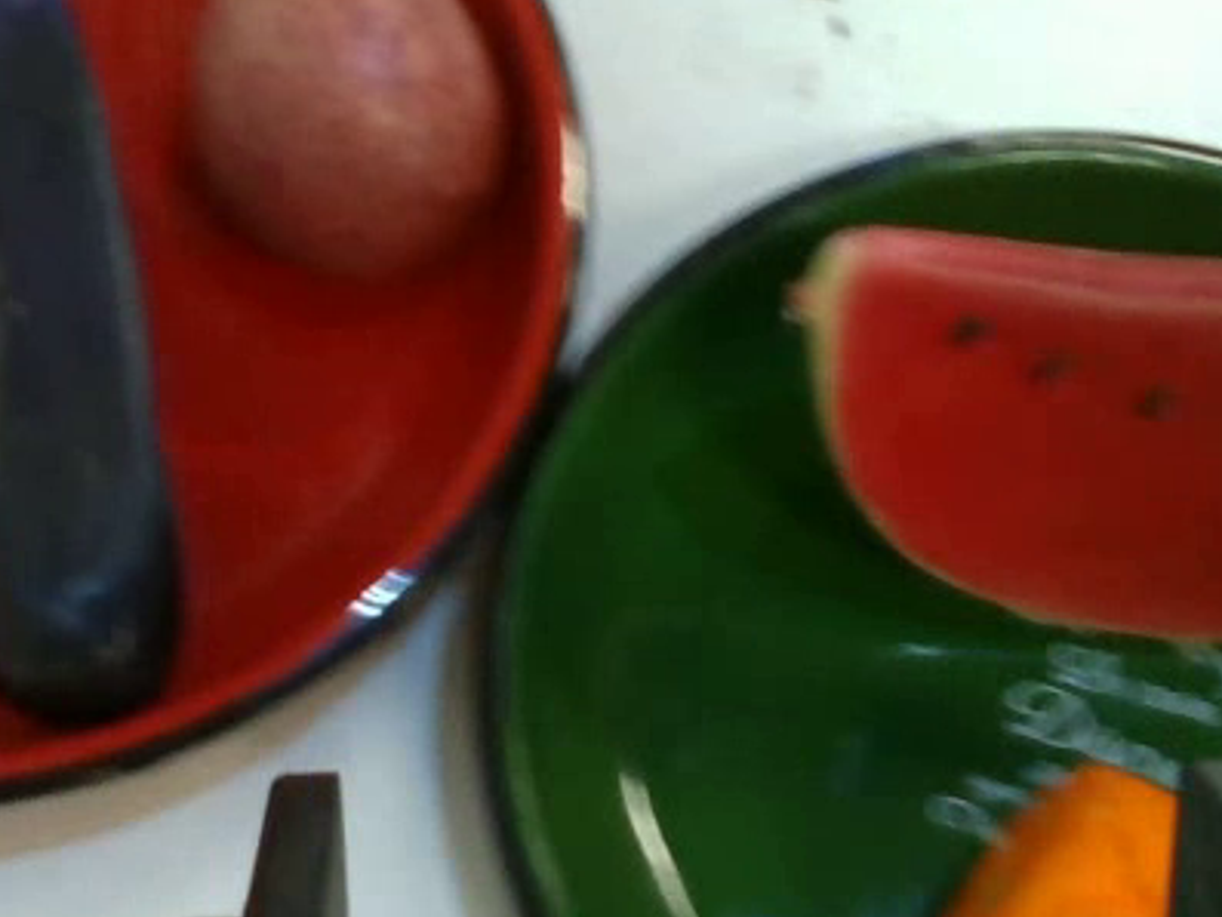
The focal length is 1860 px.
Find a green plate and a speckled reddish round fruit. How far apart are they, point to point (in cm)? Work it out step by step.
Green plate: at (764, 740), depth ≈ 34.0 cm
Speckled reddish round fruit: at (349, 93), depth ≈ 33.2 cm
Offset across the image ≈ 13.9 cm
Depth offset = 34.0 − 33.2 = 0.8 cm
Distance = √(offset across the image² + depth offset²) = √(13.9² + 0.8²) = 13.9 cm
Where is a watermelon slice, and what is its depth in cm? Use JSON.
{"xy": [1100, 438], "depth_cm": 29.9}
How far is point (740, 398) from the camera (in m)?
0.360
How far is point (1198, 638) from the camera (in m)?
0.330
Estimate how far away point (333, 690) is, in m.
0.349
